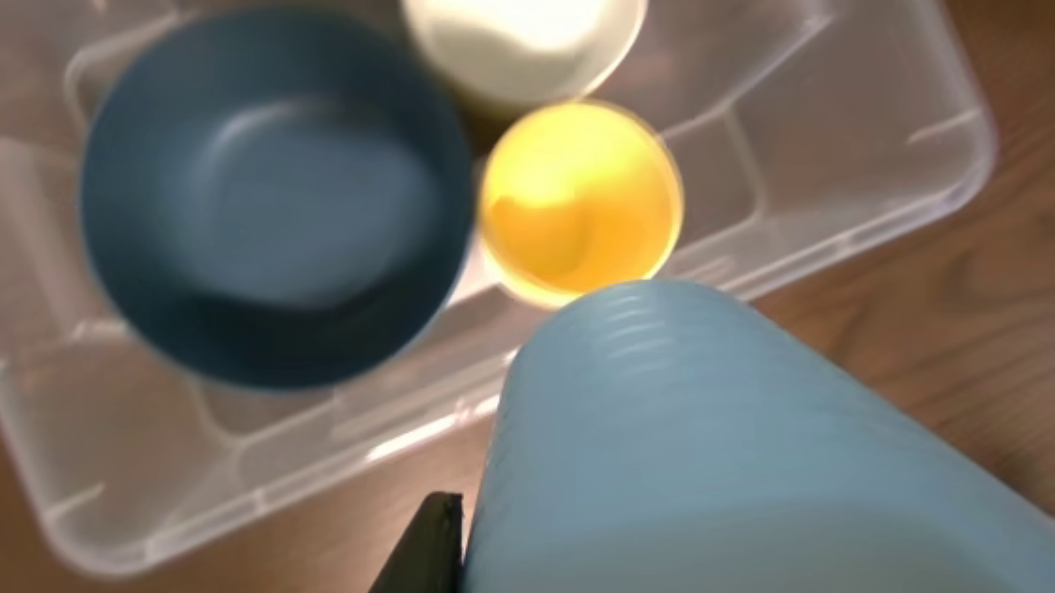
1. After exchanging the two side halves of this picture, would the left half contain the dark blue bowl at (276, 194)?
no
2. Is a small rightward camera yaw a good way to centre the dark blue bowl at (276, 194)?
no
